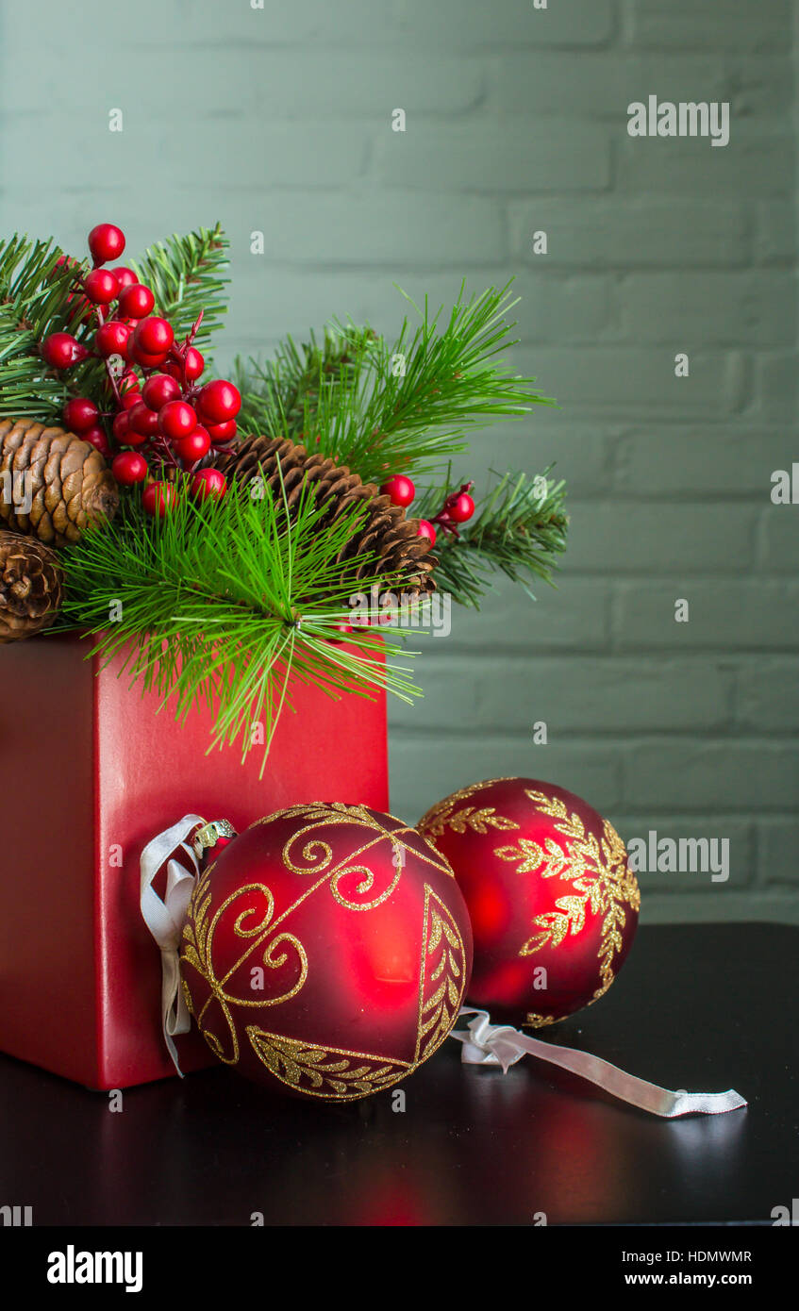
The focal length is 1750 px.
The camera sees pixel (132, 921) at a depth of 51.1 centimetres.
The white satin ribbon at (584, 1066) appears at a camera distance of 52.3 centimetres.
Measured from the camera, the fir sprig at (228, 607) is 47.4 centimetres away.
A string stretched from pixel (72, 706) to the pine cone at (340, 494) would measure 10.0 centimetres.
